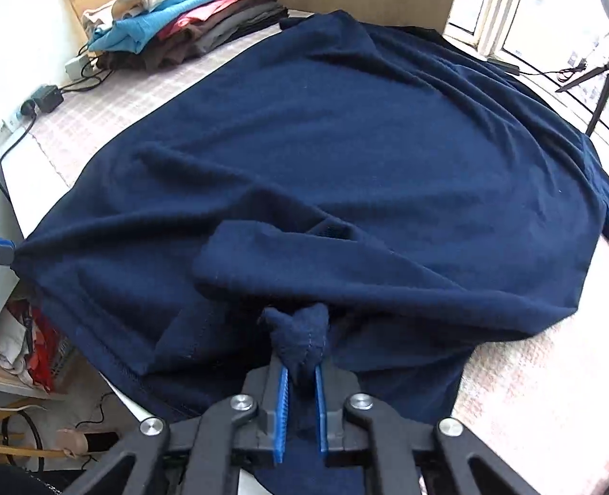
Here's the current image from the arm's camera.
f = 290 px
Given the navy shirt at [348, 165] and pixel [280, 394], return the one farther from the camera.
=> The navy shirt at [348, 165].
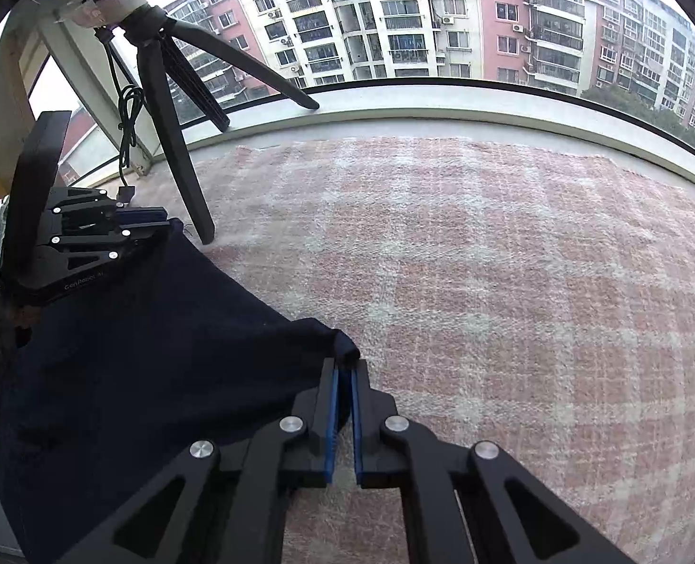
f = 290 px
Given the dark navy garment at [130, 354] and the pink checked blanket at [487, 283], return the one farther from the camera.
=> The dark navy garment.
